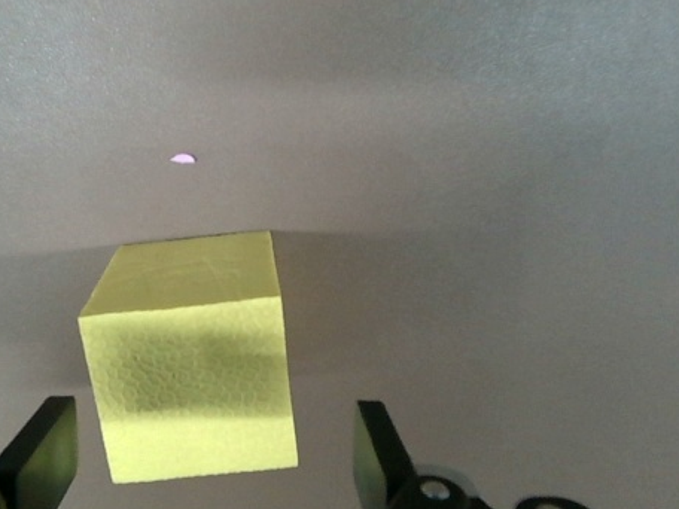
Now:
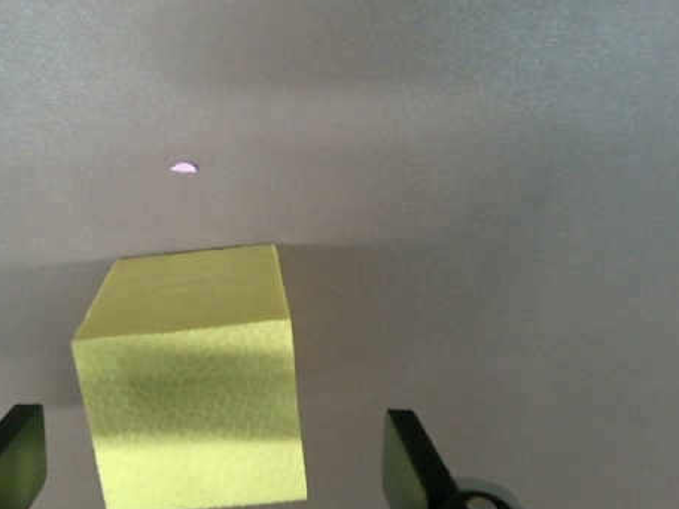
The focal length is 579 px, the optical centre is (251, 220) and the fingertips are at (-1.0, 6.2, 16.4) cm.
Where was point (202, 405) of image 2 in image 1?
[199, 377]
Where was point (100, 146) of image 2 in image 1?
[104, 138]
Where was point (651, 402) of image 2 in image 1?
[629, 382]
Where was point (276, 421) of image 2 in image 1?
[268, 393]
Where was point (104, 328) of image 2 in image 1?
[108, 306]
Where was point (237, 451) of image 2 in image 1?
[232, 421]
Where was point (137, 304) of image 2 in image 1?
[139, 285]
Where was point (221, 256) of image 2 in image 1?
[218, 242]
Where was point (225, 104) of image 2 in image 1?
[222, 99]
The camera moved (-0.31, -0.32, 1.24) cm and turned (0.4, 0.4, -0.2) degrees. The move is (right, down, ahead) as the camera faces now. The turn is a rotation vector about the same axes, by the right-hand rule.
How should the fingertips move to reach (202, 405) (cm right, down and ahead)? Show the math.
In image 1: (199, 377)
Lens distortion: small
Corrected for the turn = (199, 377) rotated by (-0.4, -0.4, 0.2) degrees = (194, 381)
Disparity in y = 381 - 405 = -24 px
Pixels from centre = 381 - 220 = 161 px
Depth = (focal length * move down - pixels from centre * move ahead) / disparity = (579 * (-0.32) - 161 * 1.24) / (-24) = (-185.28 - 199.64) / (-24) = -384.92 / (-24) = 16.0 cm
Right of the camera = (x - centre x) * depth / focal length = (202 - 251) * 16.0 / 579 = -1.4 cm
Down from the camera = (y - centre y) * depth / focal length = (405 - 220) * 16.0 / 579 = 5.1 cm
From the fingertips = (right, down, depth) - fingertips = (-1.4, 5.1, 16.0) - (-1.0, 6.2, 16.4) = (-0.4, -1.1, -0.4) cm
Would the fingertips close on that exact spot? maybe
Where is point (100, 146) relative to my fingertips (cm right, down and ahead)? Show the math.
In image 1: (104, 138)
Lens distortion: small
Corrected for the turn = (104, 138) rotated by (-0.4, -0.4, 0.2) degrees = (100, 141)
Disparity in y = 141 - 146 = -5 px, too small to triangulate
Depth: about 20.5 cm
Right of the camera = (x - centre x) * depth / focal length = (100 - 251) * 20.5 / 579 = -5.3 cm
Down from the camera = (y - centre y) * depth / focal length = (146 - 220) * 20.5 / 579 = -2.6 cm
From the fingertips = (right, down, depth) - fingertips = (-5.3, -2.6, 20.5) - (-1.0, 6.2, 16.4) = (-4.3, -8.8, 4.1) cm
Would the fingertips close on that exact spot? no
